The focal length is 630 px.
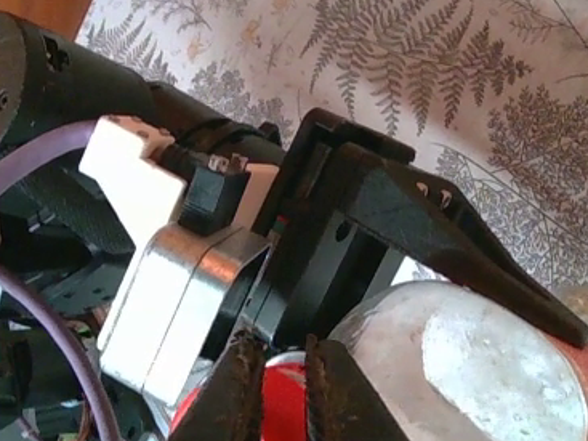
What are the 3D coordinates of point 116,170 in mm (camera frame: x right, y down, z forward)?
(-45, -13, 158)

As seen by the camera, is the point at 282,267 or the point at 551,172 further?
the point at 551,172

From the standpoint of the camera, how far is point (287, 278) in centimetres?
19.8

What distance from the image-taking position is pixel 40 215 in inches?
9.81

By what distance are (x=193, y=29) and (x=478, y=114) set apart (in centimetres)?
26.1

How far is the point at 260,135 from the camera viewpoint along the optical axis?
256 millimetres

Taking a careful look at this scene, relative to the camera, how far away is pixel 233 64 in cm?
46.4

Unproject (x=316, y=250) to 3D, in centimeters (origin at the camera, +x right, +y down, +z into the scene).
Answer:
(0.7, 0.9, 19.6)

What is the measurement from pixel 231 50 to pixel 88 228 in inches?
10.91

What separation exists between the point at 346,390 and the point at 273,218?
5.04 inches

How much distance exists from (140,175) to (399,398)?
0.086m

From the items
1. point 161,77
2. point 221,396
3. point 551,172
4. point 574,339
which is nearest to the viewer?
point 221,396

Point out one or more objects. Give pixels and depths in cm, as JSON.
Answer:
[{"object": "labelled bottle", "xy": [479, 400], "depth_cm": 15.9}]

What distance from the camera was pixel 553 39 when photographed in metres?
0.315

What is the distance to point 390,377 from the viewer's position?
0.164m

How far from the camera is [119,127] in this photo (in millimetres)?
155

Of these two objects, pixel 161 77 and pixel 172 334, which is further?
pixel 161 77

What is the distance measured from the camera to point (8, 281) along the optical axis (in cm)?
25.3
